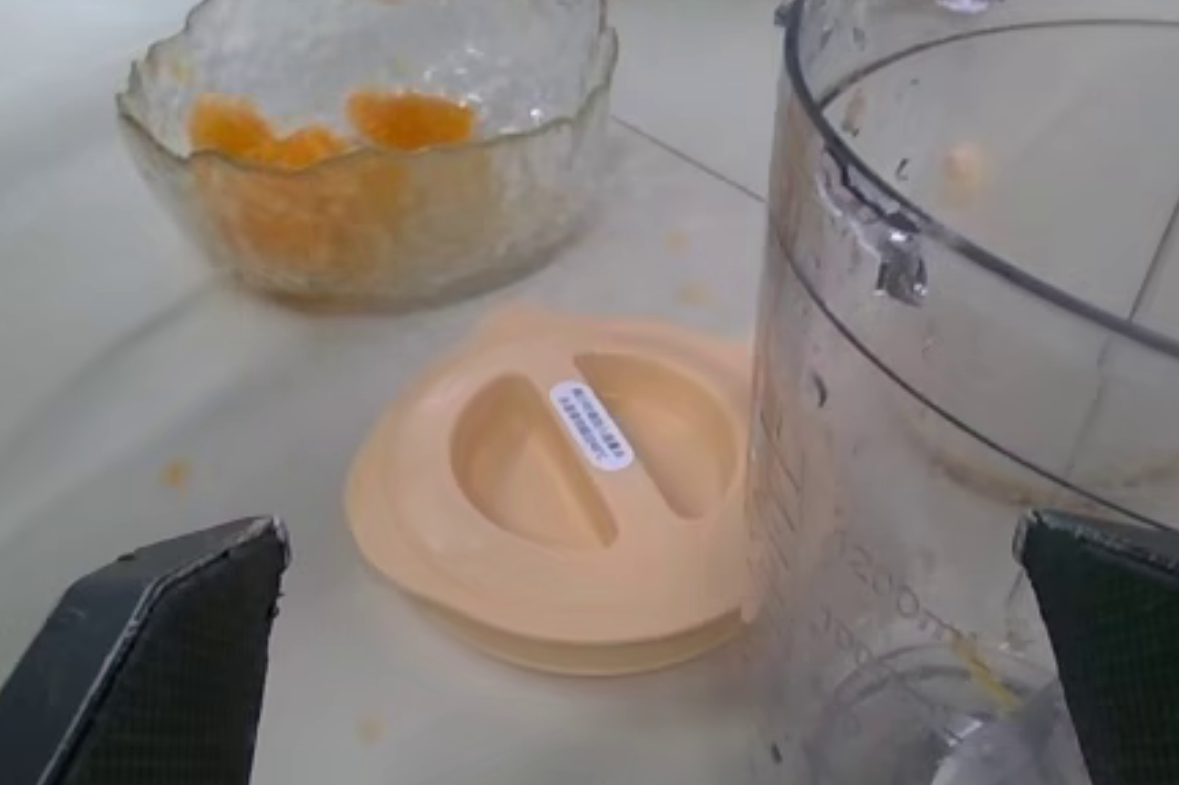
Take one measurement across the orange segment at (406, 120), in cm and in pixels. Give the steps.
True span ≈ 4.9 cm
Edge pixels: (351, 120), (474, 120)
Span in the image = 474 - 351 = 123 px
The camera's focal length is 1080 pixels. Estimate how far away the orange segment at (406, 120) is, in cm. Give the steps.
Depth = focal length · true span / span in the image = 1080 · 4.9 / 123 = 43.0 cm
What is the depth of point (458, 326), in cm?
37.4
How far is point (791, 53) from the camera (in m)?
0.128
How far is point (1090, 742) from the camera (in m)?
0.088
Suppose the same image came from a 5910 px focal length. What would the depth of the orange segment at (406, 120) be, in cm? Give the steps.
Depth = focal length · true span / span in the image = 5910 · 4.9 / 123 = 235.4 cm
